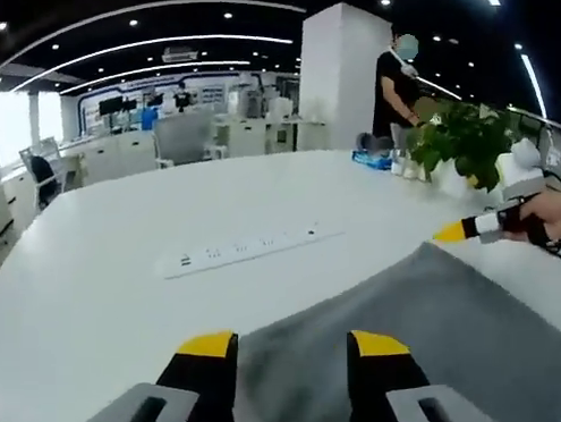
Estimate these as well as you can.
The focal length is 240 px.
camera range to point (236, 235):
375 millimeters
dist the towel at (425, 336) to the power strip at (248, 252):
250 millimeters
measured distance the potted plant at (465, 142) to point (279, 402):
675 millimeters
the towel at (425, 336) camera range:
188 millimeters
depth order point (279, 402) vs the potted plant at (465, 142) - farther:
the potted plant at (465, 142)
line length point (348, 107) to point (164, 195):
2904 millimeters
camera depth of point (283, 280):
280 millimeters
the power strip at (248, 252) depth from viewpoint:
333 millimeters
